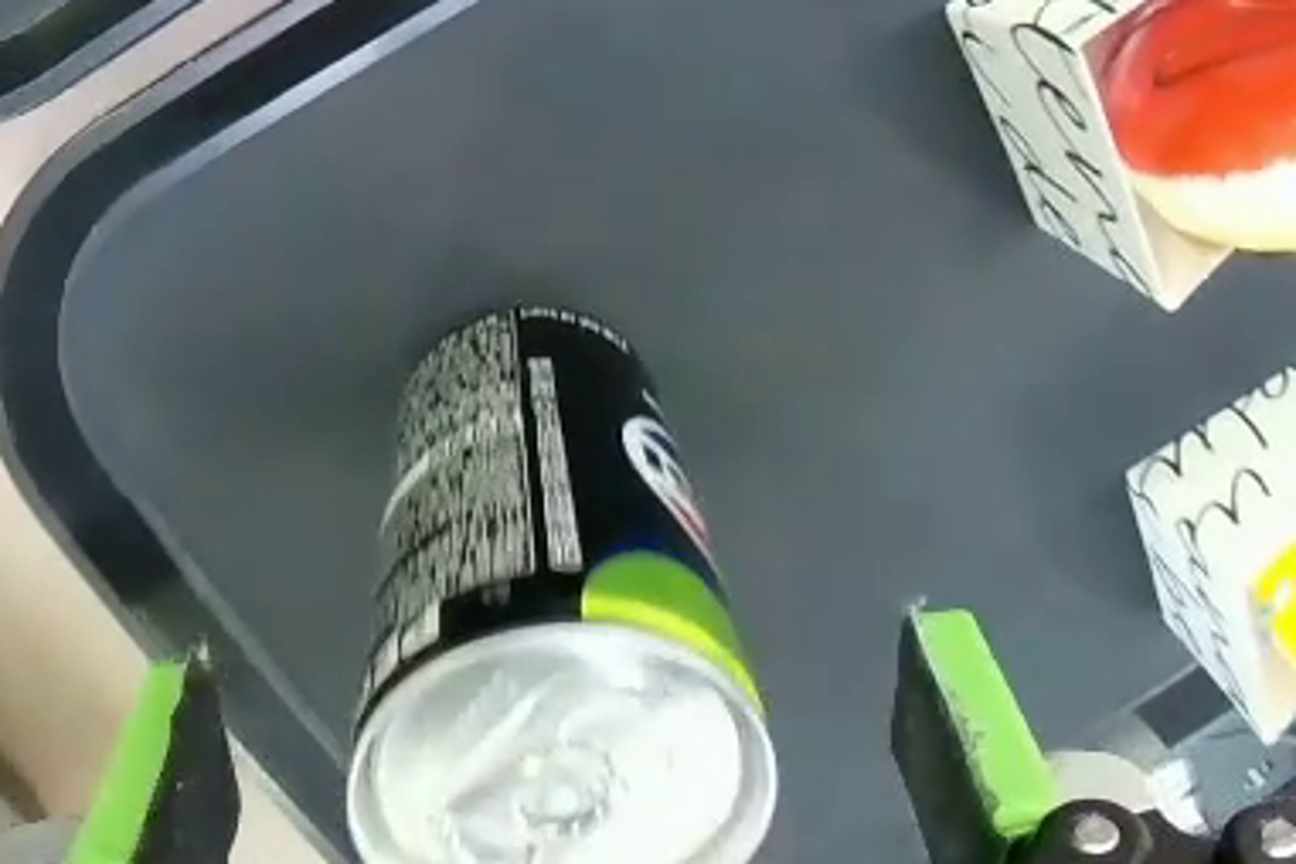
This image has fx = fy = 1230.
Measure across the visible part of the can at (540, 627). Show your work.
Actual size ≈ 4.6 cm
Edge pixels: (380, 607), (741, 653)
Apparent size = √((741 − 380)² + (653 − 607)²) = 364 px
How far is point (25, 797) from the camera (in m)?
0.28
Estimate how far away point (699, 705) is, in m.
0.14
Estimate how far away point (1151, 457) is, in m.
0.26
